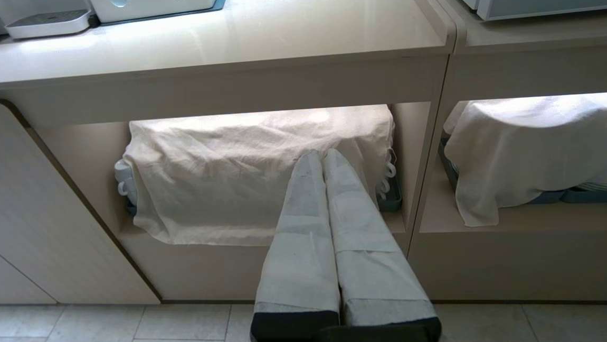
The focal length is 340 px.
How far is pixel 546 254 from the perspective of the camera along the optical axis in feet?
3.143

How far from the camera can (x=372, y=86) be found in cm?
62.0

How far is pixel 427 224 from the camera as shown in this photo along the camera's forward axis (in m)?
0.927

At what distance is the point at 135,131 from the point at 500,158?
98.5cm

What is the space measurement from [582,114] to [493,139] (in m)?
0.190

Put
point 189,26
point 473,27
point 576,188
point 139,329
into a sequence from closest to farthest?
1. point 473,27
2. point 189,26
3. point 576,188
4. point 139,329

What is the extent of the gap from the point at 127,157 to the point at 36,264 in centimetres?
54.5

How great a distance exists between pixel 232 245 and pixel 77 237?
1.480 feet

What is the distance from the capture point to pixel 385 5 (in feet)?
2.412

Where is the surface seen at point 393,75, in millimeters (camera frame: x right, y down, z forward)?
(155, -165, 605)

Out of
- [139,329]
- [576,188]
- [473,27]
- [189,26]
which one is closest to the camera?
[473,27]

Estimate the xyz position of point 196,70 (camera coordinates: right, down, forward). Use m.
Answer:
(-0.189, -0.177, 0.603)

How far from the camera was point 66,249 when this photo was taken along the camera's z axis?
1009 mm

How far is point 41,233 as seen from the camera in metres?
0.961

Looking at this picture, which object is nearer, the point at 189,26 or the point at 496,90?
the point at 496,90

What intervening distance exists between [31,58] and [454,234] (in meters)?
1.071

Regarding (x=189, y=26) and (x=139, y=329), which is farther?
(x=139, y=329)

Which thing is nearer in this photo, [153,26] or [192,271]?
[153,26]

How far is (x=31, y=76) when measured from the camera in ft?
2.095

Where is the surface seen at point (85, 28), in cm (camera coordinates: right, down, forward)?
(-52.1, -33.9, 81.2)

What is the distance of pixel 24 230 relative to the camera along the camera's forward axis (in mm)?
959

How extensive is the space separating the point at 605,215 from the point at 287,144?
839 millimetres

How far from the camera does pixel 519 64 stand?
582mm
